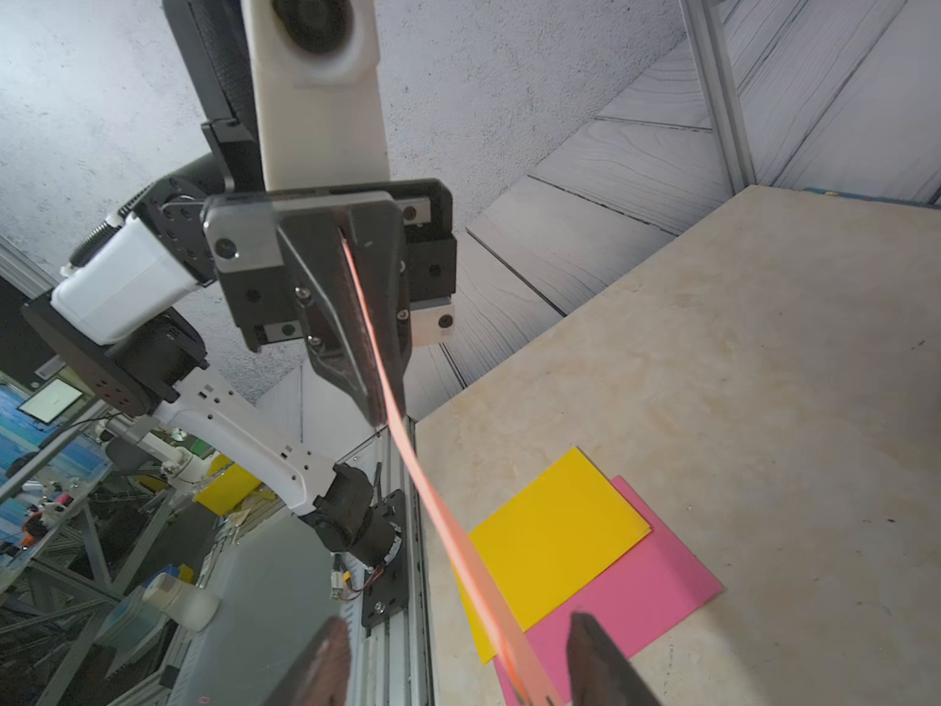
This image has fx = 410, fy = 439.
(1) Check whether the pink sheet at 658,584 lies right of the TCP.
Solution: Yes
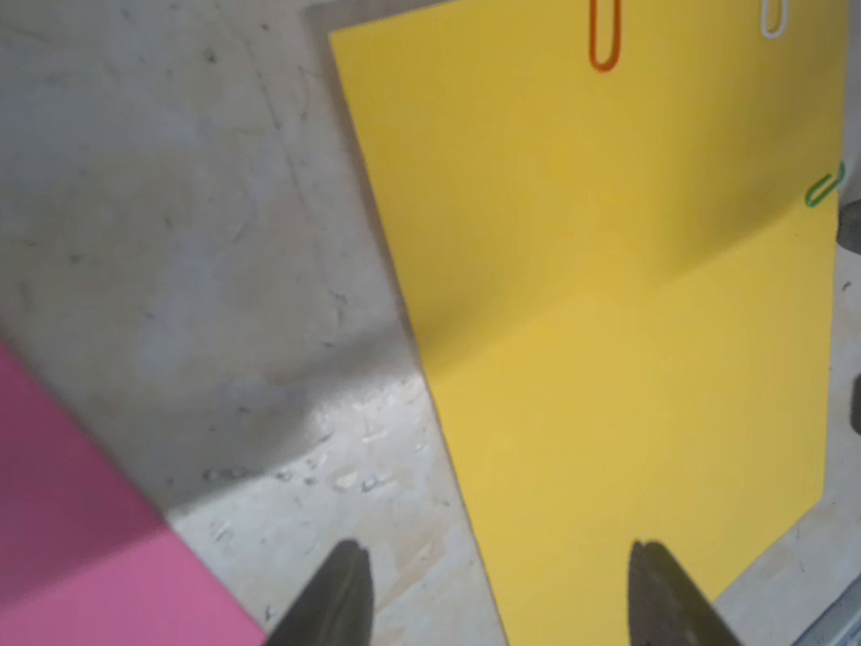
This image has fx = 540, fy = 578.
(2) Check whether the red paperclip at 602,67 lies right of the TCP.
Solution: Yes
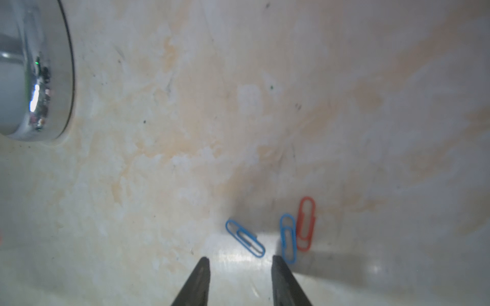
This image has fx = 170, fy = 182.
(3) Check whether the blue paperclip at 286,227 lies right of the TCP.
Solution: Yes
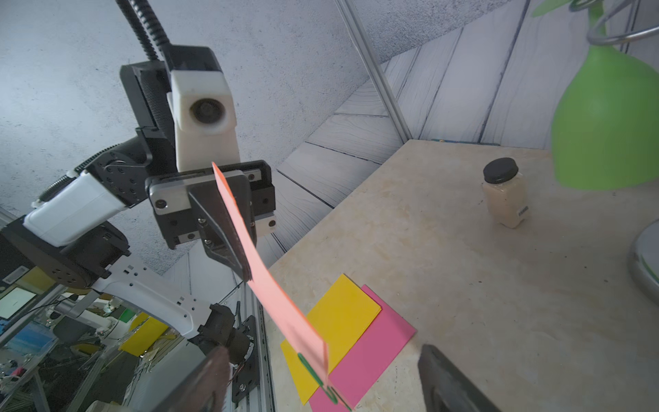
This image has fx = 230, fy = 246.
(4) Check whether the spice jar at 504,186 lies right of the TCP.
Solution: Yes
